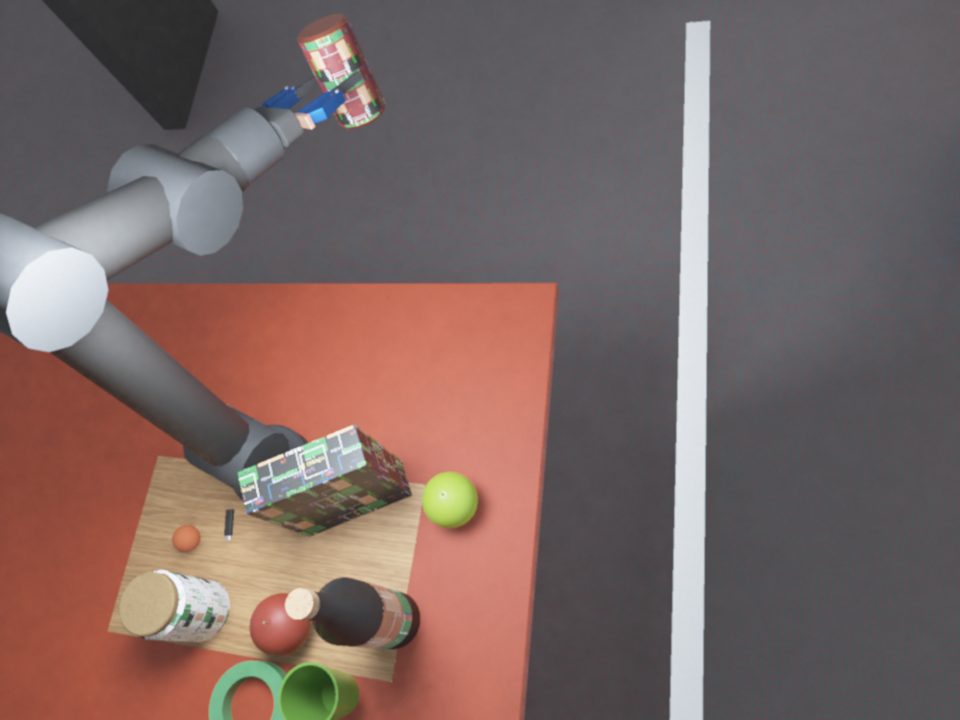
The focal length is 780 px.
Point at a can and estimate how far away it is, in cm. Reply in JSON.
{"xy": [338, 64], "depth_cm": 93.9}
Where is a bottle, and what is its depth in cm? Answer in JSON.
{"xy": [357, 614], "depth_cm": 87.4}
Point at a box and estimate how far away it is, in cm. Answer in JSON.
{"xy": [325, 483], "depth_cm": 96.7}
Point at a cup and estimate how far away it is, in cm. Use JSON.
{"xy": [317, 693], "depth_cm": 104.3}
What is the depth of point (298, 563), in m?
1.131
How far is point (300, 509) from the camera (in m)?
1.021
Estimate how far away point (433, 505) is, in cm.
104.8
